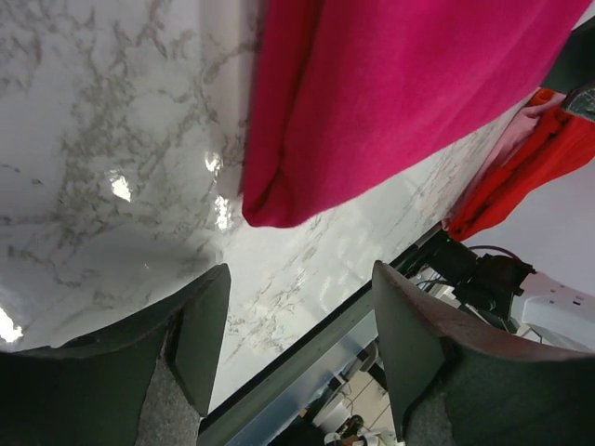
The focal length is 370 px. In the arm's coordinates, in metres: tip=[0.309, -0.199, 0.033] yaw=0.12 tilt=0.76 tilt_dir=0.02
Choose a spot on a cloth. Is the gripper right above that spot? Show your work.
Cloth: pixel (368, 85)
Going straight down, the gripper lands at: (257, 231)
Offset right in the picture ≈ 0.024 m
Offset up in the picture ≈ 0.075 m
Picture right, in the arm's axes = (cos(yaw), sin(yaw)) = (cos(0.12), sin(0.12)) = (0.993, 0.120)
Picture up, in the arm's axes = (-sin(yaw), cos(yaw)) = (-0.120, 0.993)
Move = offset right × picture right + offset up × picture up = 0.024 × (0.993, 0.120) + 0.075 × (-0.120, 0.993) = (0.015, 0.077) m
Goal = tip + move = (0.309, -0.199) + (0.015, 0.077) = (0.324, -0.122) m
Length of the move = √(0.015² + 0.077²) = 0.078 m
Lined up (within 0.02 m)? 0.078 ≥ 0.02, so no
